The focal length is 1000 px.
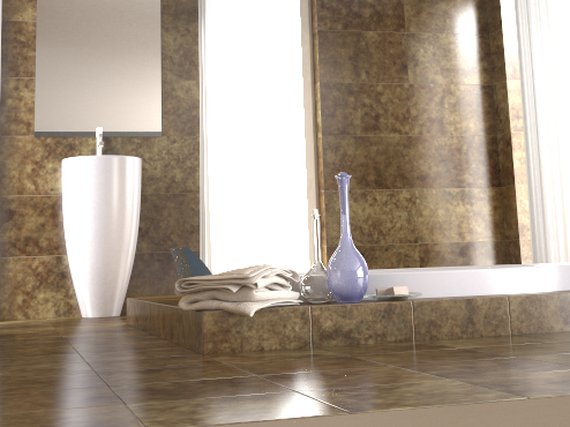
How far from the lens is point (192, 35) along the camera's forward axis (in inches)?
250

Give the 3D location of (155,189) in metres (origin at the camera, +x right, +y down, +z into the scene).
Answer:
(-0.80, -0.15, 6.23)

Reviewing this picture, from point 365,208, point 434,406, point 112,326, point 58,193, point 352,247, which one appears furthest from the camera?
point 365,208

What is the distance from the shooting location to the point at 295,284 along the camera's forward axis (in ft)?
11.5

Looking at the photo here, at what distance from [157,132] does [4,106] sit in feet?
3.06

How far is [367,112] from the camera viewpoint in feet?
21.8

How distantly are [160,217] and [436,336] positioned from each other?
129 inches

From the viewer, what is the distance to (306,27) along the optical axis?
666cm

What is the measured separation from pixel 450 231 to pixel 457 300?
3533 mm

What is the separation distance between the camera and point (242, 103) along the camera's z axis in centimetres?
637

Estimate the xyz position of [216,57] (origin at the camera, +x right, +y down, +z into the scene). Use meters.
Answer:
(-0.44, -1.00, 6.34)

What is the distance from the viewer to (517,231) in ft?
21.8

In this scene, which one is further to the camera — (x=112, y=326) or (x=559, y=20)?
(x=559, y=20)

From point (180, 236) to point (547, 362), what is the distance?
407 cm

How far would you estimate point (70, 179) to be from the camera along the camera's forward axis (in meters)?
5.76

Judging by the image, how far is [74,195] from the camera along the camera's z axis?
574 centimetres

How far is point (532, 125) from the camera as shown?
20.7 ft

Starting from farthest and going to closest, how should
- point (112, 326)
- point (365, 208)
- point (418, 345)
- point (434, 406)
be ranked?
point (365, 208) → point (112, 326) → point (418, 345) → point (434, 406)

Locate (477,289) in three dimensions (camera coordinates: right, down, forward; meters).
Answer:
(0.64, 0.25, 3.41)

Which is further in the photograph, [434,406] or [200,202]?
[200,202]

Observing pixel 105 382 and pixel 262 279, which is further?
pixel 262 279

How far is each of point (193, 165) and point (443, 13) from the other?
207cm

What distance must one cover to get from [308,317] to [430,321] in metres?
0.40
